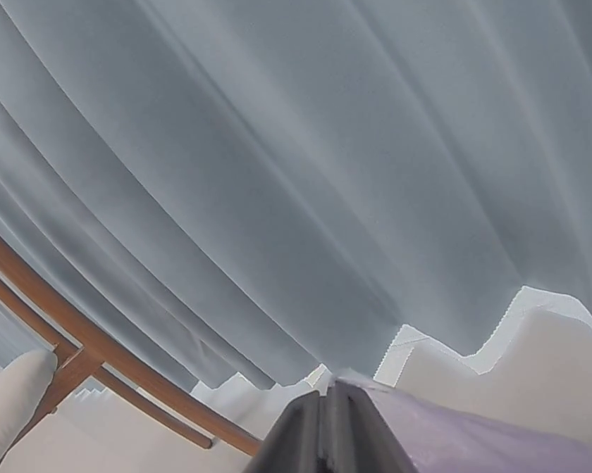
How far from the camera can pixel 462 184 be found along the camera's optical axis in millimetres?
394

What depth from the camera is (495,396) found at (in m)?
0.418

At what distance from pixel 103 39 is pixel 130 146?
13.8 centimetres

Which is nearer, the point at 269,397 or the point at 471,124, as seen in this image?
the point at 471,124

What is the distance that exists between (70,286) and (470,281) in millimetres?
794

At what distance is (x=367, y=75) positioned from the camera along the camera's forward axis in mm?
343

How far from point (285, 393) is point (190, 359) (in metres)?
0.213

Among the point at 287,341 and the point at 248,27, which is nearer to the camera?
the point at 248,27

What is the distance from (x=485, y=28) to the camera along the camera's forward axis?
21.6cm

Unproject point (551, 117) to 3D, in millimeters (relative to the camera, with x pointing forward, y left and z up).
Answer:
(238, -201, 93)

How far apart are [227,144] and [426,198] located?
25.2 centimetres

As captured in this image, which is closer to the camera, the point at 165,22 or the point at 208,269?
the point at 165,22

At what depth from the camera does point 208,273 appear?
1.908 ft

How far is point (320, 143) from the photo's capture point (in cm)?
34.6

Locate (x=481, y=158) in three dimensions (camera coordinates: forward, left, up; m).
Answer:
(0.348, -0.195, 0.081)

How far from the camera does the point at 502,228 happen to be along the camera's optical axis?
406 mm

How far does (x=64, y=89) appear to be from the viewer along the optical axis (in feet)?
1.217

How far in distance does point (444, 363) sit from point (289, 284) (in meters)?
0.267

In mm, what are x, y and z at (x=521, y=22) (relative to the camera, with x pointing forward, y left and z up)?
(216, -168, 160)

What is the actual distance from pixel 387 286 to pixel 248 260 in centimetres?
20.1

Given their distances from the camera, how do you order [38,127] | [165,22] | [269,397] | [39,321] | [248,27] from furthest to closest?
[269,397], [39,321], [38,127], [165,22], [248,27]

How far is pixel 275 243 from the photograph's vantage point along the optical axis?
19.12 inches

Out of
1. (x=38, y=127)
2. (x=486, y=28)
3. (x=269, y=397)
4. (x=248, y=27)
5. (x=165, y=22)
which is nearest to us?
(x=486, y=28)
